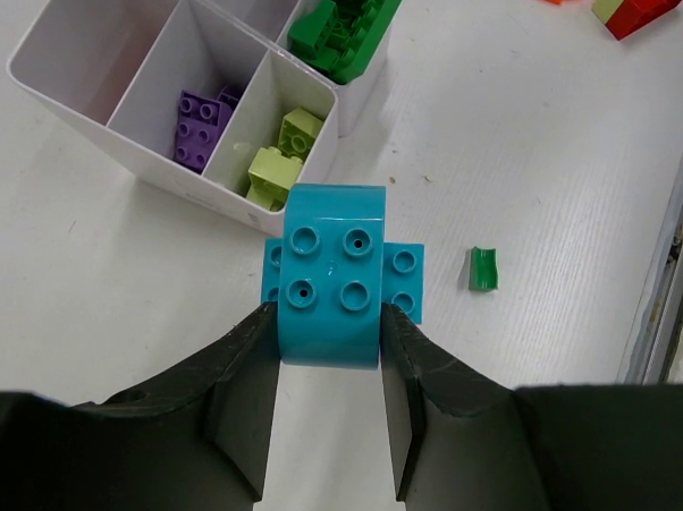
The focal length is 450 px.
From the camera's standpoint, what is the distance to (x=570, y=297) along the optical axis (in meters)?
0.330

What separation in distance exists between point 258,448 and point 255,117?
23.0 centimetres

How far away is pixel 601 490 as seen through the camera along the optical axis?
2.9 centimetres

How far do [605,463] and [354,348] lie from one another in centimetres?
10.8

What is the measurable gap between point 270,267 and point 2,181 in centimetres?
32.0

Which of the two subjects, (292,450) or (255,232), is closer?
(292,450)

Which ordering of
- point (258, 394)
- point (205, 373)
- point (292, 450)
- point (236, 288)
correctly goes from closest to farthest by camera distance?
point (205, 373), point (258, 394), point (292, 450), point (236, 288)

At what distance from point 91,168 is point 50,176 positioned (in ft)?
0.109

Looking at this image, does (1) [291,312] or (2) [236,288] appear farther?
(2) [236,288]

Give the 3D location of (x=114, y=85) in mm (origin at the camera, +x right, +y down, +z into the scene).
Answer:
(-150, -112, 294)

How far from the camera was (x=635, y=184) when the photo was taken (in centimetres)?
34.9

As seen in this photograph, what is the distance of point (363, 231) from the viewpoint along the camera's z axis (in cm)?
13.5

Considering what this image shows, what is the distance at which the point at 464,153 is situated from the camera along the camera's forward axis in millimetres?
356

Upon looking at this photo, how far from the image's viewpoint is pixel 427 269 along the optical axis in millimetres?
335

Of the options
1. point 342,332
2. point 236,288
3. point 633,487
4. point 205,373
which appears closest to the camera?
point 633,487

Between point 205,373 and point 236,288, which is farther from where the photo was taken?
point 236,288

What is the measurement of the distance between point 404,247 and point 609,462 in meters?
0.144

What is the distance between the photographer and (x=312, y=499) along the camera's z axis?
30.1 cm

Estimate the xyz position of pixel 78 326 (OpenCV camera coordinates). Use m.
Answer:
(-0.196, 0.053, 0.329)

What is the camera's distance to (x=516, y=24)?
1.252ft

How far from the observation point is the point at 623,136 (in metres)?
0.358

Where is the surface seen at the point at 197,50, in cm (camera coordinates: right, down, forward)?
(-9.3, -13.3, 28.9)

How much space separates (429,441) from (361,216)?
3.40 inches
